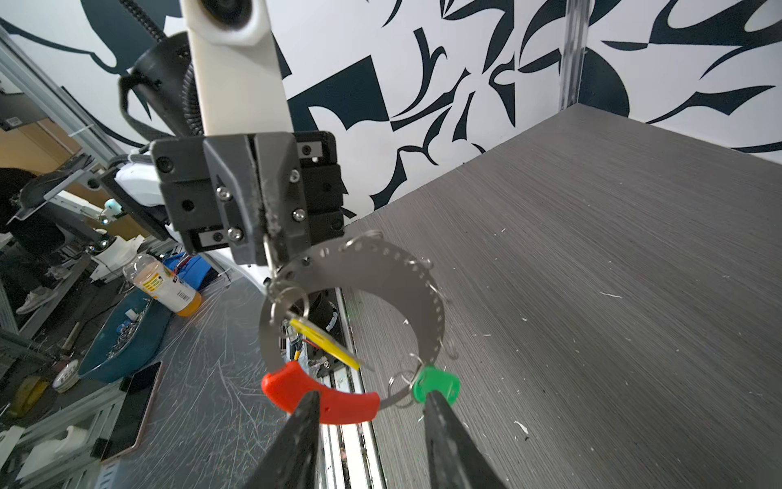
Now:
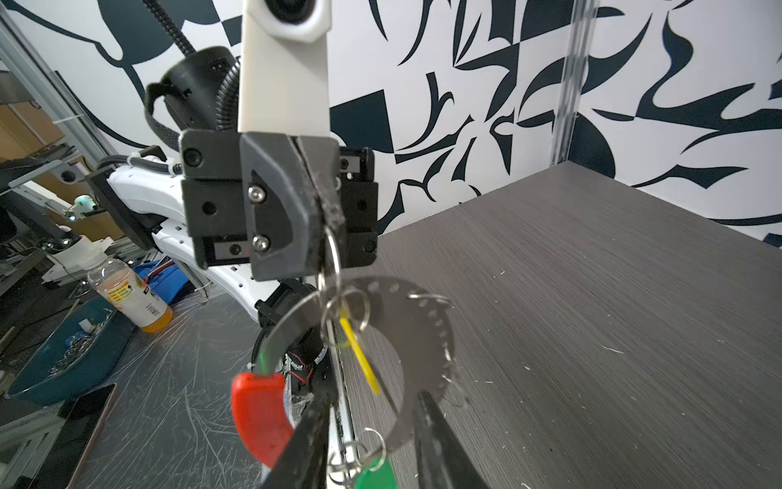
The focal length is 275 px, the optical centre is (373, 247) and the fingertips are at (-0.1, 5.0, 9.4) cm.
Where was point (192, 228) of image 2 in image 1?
[176, 223]
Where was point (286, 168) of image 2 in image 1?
[236, 174]
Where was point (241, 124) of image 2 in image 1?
[206, 127]
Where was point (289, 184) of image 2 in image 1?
[238, 189]
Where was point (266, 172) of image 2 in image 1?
[224, 177]
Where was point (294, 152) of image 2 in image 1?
[248, 154]
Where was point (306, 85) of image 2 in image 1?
[261, 83]
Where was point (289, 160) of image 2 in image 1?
[241, 165]
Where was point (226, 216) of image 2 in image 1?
[204, 211]
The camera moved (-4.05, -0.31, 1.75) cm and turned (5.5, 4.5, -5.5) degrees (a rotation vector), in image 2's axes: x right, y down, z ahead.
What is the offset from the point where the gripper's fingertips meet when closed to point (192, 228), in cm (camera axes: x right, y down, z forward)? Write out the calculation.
Match in image 1: (176, 223)
Lens distortion: small
Without the rotation = (176, 223) rotated by (-5.5, -4.5, 5.5) degrees = (145, 228)
Shift in x = 145 - 192 = -47 px
Pixels from centre = 145 - 373 = -228 px
Depth = (focal length * move right - pixels from centre * move ahead) / shift = (275 * (-4.05) - (-228) * 1.75) / (-47) = (-1113.75 - (-399)) / (-47) = -714.75 / (-47) = 15.2 cm
Right of the camera = (x - centre x) * depth / focal length = (192 - 373) * 15.2 / 275 = -10.0 cm
Down from the camera = (y - centre y) * depth / focal length = (228 - 247) * 15.2 / 275 = -1.1 cm
From the fingertips = (right, down, depth) - fingertips = (-10.0, -1.1, 15.2) - (-0.1, 5.0, 9.4) = (-9.9, -6.1, 5.8) cm
Between the fingers? no
